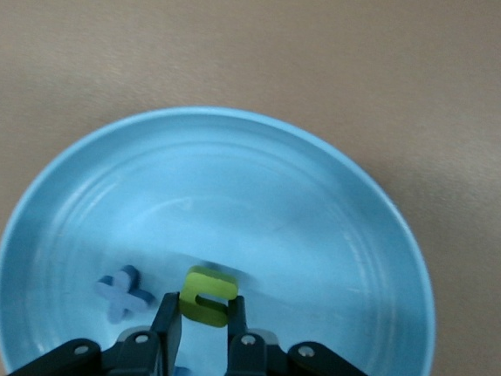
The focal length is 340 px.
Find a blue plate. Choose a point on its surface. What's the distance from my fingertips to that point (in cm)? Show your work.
Where the fingertips would meet: pixel (203, 327), depth ≈ 16.4 cm
Blue plate: pixel (166, 191), depth ≈ 16.4 cm
Ahead = object depth - fingertip depth = 16.4 - 16.4 = 0.0 cm
Right of the fingertips ≈ -1.8 cm
Down from the fingertips ≈ -6.6 cm
Total distance = sqrt(ahead^2 + right^2 + down^2) = sqrt(0.0^2 + (-1.8)^2 + (-6.6)^2) = 6.8 cm
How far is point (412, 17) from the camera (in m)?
0.146
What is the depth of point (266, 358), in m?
0.109
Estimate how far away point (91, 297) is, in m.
0.177
